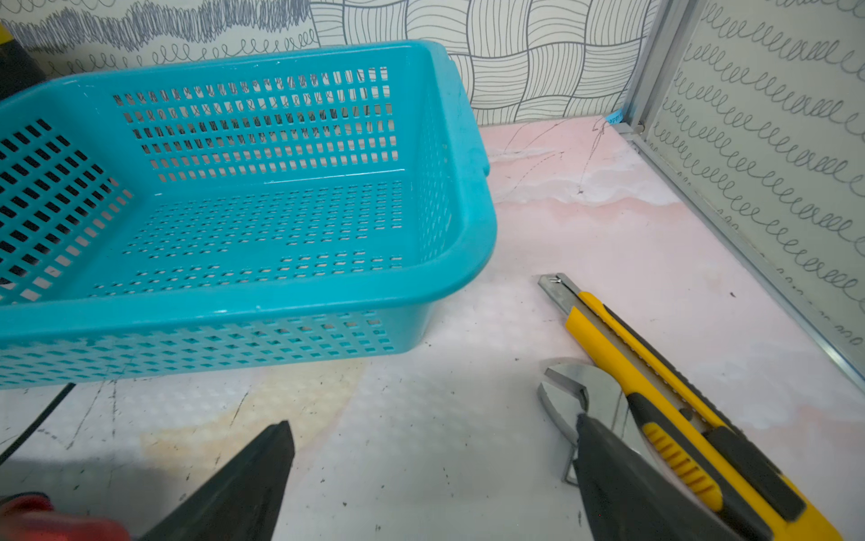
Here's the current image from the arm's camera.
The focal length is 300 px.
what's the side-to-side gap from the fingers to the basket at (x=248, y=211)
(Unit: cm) left 17.6 centimeters
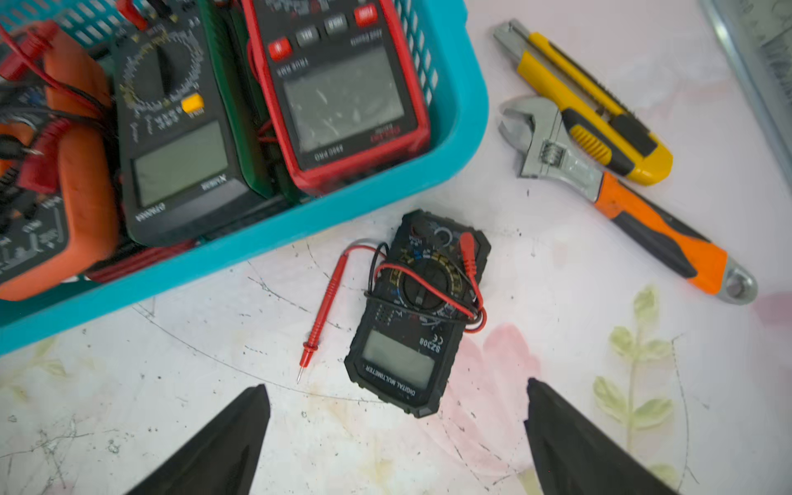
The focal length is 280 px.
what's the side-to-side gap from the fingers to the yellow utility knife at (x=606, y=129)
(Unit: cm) right 15.2 centimeters
